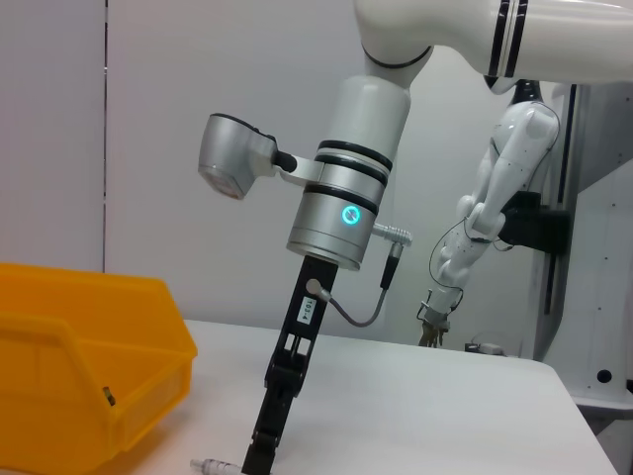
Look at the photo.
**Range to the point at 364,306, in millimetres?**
around 840 mm

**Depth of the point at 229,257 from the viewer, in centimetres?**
around 84.6 cm

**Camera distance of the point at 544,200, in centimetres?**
around 207.6 cm

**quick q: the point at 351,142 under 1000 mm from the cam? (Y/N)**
Y

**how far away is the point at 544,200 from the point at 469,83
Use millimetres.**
around 546 mm

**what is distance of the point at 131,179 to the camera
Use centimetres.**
around 84.2 cm

